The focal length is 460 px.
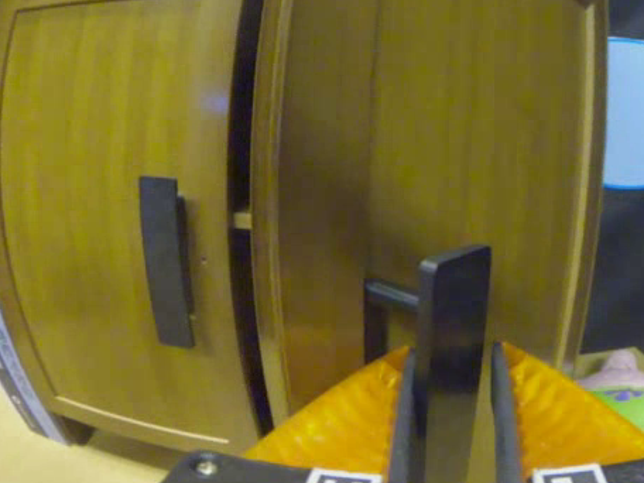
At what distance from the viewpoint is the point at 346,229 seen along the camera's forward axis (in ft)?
0.521

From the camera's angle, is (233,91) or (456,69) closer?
(456,69)

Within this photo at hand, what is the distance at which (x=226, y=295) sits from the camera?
35.0cm

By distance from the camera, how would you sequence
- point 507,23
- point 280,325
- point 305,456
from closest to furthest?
point 305,456, point 280,325, point 507,23

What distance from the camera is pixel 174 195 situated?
0.296 meters

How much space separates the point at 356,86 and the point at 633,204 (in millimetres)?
709

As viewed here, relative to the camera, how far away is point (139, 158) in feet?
1.074

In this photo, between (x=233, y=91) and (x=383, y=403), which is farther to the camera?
(x=233, y=91)

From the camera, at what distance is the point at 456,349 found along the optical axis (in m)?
0.134

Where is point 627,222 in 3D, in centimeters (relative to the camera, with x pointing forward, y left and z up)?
(64.6, -51.8, 2.0)

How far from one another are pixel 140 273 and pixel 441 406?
29.2 cm

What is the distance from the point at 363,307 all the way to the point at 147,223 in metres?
0.199

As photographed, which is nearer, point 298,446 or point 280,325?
point 298,446

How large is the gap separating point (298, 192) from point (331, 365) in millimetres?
72

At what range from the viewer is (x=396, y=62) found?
161 millimetres

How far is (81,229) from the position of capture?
35.1cm

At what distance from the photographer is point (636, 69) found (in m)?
0.569

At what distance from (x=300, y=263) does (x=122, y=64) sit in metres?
0.269

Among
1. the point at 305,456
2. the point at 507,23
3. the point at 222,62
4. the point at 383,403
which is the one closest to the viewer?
the point at 305,456

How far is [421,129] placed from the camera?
0.586 ft

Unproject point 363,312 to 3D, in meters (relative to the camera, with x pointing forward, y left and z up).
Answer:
(0.166, -0.014, -0.030)

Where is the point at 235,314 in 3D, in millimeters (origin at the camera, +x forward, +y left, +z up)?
(356, 71, -67)

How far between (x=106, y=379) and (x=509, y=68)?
457 millimetres
